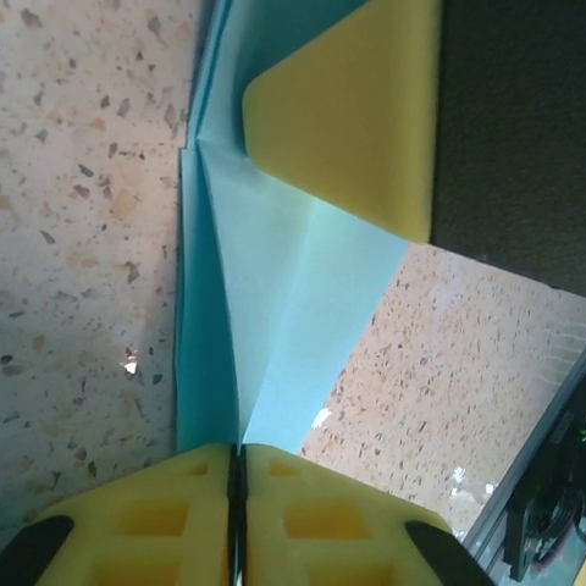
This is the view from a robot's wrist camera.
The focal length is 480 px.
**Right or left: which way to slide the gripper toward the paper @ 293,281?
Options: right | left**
right

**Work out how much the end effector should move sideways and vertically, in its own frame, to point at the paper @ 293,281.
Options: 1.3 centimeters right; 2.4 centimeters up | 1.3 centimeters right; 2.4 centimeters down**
1.3 centimeters right; 2.4 centimeters up

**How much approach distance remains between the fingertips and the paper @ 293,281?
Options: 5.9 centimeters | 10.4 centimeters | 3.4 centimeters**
3.4 centimeters

